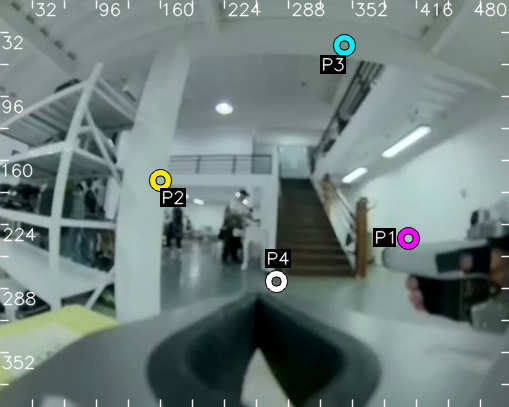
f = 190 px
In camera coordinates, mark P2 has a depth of one hundred thirty-six centimetres.
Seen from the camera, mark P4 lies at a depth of two hundred sixty-seven centimetres.
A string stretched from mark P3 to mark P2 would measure one hundred eighty-nine centimetres.
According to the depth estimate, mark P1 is three hundred thirty centimetres from the camera.
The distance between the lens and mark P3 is one hundred twenty-nine centimetres.
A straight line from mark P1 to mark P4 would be two hundred ninety-one centimetres long.
